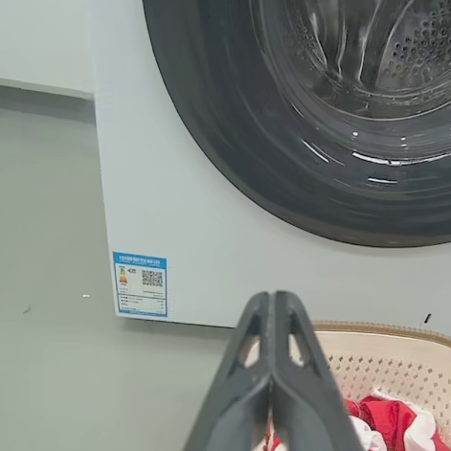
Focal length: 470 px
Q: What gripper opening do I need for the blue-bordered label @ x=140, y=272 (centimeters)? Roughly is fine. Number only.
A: 7
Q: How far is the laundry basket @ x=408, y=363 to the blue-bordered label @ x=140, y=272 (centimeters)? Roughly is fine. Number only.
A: 36
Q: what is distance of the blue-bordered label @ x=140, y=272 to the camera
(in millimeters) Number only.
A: 621
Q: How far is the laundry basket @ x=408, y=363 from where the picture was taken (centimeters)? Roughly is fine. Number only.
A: 57
